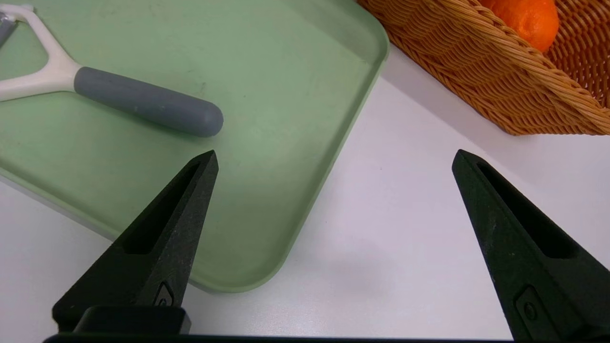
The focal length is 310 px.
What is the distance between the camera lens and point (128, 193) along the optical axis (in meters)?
0.183

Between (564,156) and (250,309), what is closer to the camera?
(250,309)

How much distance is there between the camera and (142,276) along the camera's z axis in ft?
0.218

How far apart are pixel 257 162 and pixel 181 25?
0.119 m

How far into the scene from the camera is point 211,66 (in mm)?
227

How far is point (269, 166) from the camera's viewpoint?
21.9 centimetres

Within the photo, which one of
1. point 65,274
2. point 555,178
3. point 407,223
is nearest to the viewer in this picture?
point 65,274

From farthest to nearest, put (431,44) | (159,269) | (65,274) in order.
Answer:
1. (431,44)
2. (65,274)
3. (159,269)

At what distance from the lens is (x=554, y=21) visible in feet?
0.856

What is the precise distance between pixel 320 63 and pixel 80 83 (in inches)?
6.73

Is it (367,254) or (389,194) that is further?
(389,194)

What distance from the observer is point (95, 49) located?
202 mm

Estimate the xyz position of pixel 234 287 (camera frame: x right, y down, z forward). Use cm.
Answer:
(-4.4, 6.8, 18.6)

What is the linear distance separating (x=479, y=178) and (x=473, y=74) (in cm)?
22.3

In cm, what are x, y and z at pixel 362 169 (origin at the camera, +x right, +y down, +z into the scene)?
(4.4, -0.3, 24.8)

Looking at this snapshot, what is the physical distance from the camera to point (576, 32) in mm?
338

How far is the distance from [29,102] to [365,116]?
0.230 metres

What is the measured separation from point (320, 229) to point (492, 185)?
0.136 m

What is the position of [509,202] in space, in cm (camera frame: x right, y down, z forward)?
(6.1, 0.9, 9.2)

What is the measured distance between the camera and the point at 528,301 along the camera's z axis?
7.5 cm

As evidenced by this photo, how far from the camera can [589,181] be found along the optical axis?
34.9cm

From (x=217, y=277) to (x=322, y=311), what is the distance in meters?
0.072

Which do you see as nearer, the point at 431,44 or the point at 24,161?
the point at 24,161
